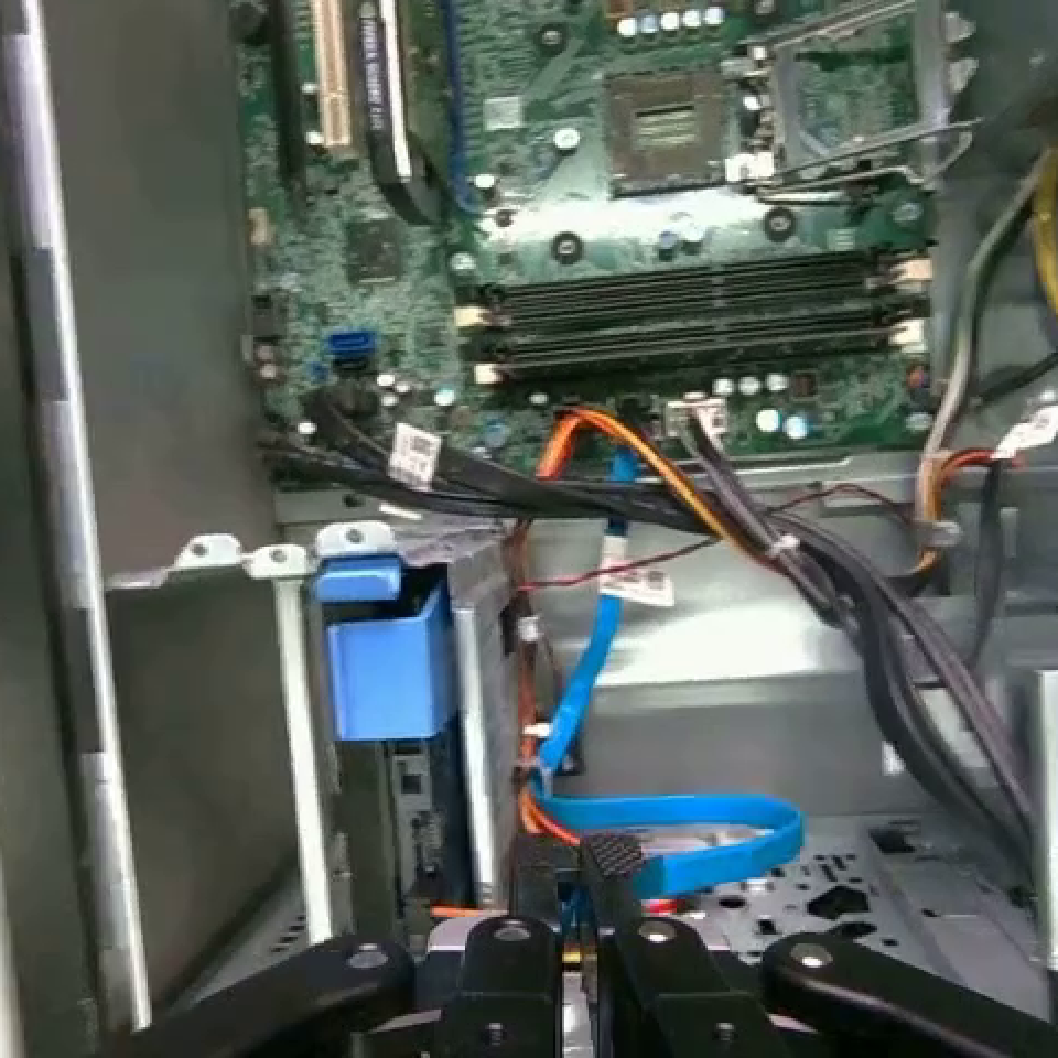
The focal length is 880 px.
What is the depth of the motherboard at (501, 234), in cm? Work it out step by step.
True size ≈ 24.5 cm
Opposite edges: (250, 234), (931, 234)
Size in the image = 931 − 250 = 681 px
Depth = focal length × true size ÷ size in the image = 880 × 24.5 ÷ 681 = 31.7 cm
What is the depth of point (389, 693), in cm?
19.0
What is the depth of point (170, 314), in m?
0.26
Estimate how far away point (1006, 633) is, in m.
0.25
